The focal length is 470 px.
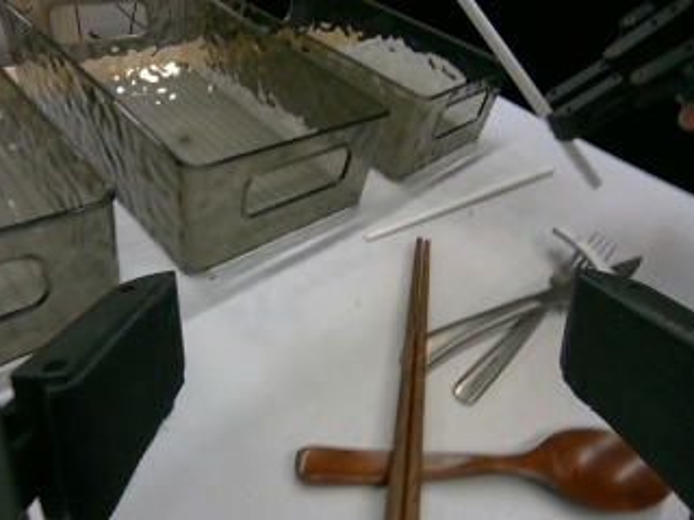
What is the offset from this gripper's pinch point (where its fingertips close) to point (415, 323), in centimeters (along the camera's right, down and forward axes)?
(3.1, 3.0, 15.8)

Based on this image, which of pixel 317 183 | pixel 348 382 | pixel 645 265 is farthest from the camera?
pixel 645 265

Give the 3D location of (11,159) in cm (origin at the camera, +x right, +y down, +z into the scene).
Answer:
(-22.3, -6.7, 30.3)

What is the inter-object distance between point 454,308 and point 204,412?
0.165 meters

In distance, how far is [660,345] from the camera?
0.242 feet

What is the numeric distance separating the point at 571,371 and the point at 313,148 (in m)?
0.208

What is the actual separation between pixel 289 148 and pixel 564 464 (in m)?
0.211

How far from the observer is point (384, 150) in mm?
385

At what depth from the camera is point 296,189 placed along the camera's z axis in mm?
350

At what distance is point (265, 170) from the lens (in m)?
0.255

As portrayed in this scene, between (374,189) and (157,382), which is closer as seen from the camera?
(157,382)

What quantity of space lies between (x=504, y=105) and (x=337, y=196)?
34.2 centimetres

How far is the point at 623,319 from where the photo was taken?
8.0 centimetres

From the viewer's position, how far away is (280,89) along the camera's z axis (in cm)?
37.8

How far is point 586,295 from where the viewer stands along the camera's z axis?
0.089 m

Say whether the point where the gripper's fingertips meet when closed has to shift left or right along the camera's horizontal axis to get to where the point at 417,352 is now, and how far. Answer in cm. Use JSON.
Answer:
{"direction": "right", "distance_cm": 3.0}

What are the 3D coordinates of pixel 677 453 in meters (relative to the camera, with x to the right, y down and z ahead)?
(0.050, 0.029, 0.072)

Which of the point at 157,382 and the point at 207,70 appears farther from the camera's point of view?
the point at 207,70

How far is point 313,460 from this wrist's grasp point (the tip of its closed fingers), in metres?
0.124

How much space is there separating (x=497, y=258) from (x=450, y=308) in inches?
2.92

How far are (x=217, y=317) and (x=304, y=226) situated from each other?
96 millimetres

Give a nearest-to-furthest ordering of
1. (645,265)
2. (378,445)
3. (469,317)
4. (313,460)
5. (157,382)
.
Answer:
(157,382) → (313,460) → (378,445) → (469,317) → (645,265)

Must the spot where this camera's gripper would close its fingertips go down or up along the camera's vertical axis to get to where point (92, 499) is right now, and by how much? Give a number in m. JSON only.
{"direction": "down", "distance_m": 0.027}

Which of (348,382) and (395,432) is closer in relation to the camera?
(395,432)

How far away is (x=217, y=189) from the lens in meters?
0.237

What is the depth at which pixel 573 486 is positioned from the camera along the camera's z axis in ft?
0.717

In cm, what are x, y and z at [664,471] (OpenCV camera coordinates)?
(5.0, 3.3, 7.5)
